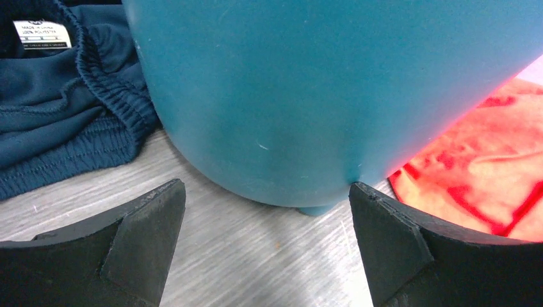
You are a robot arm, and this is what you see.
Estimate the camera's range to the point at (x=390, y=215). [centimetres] ~9.9 centimetres
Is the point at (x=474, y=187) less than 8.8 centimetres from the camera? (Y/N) N
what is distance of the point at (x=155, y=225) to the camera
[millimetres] ~111 millimetres
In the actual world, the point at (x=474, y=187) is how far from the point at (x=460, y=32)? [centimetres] ~18.8 centimetres
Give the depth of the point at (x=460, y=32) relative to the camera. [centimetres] ~6.9 centimetres
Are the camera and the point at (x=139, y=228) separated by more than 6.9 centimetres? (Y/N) Y
